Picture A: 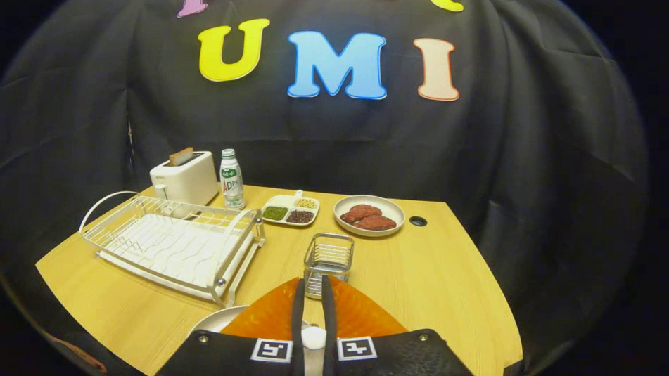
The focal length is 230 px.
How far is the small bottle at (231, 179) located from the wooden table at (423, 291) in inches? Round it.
About 22 inches.
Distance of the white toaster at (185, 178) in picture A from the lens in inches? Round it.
About 21 inches.
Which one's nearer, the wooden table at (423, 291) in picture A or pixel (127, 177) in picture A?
The wooden table at (423, 291) in picture A.
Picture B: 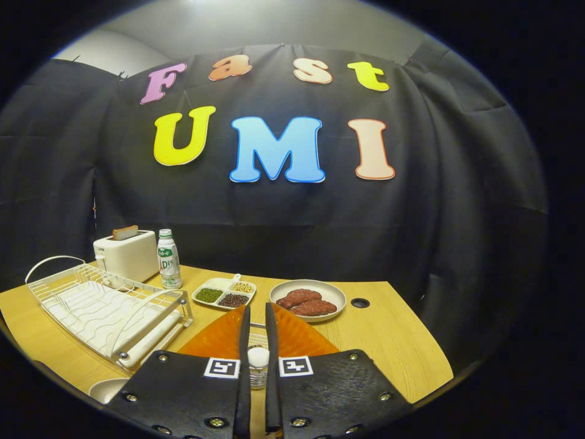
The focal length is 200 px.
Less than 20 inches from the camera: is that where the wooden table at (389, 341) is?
Yep.
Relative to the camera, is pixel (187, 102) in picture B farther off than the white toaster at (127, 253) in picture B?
Yep.
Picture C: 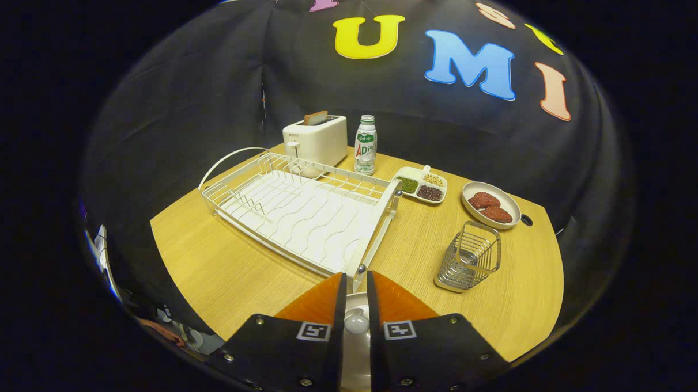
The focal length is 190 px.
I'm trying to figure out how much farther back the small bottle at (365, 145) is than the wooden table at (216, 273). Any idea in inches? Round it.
About 9 inches.
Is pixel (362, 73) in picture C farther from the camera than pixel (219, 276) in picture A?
Yep.
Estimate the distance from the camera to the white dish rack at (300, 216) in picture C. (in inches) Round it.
About 16 inches.
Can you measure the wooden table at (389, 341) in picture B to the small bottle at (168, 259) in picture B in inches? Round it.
About 24 inches.
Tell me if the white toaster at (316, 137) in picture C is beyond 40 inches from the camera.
Nope.
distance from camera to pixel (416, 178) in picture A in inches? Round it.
About 34 inches.
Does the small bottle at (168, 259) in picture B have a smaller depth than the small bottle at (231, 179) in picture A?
Yep.
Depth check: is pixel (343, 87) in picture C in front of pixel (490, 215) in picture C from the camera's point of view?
Nope.
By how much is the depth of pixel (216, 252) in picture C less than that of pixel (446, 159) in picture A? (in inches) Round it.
21 inches.
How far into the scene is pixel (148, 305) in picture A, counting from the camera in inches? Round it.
About 10 inches.
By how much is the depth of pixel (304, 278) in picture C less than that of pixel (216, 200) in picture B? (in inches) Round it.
17 inches.
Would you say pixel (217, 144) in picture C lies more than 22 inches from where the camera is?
Yep.
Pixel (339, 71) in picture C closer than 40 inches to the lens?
Yep.
